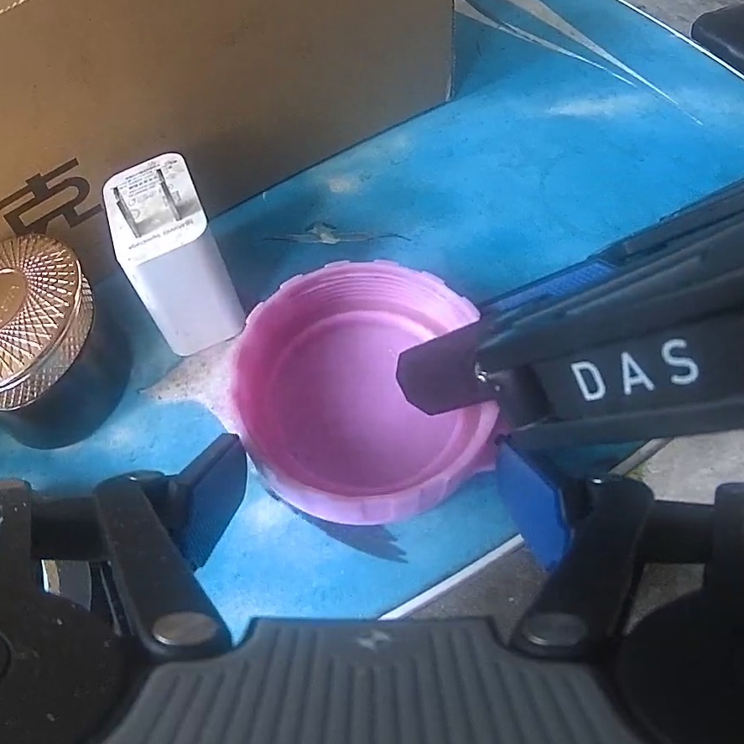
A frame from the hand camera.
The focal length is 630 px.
Prompt: Placing cropped thumbnails of the copper-lidded jar seen at <18, 328> and the white charger seen at <169, 252> side by side in their original left-to-right order, which would be at the right end, the copper-lidded jar seen at <18, 328> or the white charger seen at <169, 252>?
Response: The white charger.

Prompt: If the image were rotated 180 degrees in its own plane, which side of the pink screw lid seen at <357, 391> would the white charger seen at <169, 252> be on, left or right?
Response: Right.

Prompt: Reading this photo right to left, which comes first, the copper-lidded jar seen at <18, 328> or the pink screw lid seen at <357, 391>?
Response: The pink screw lid.

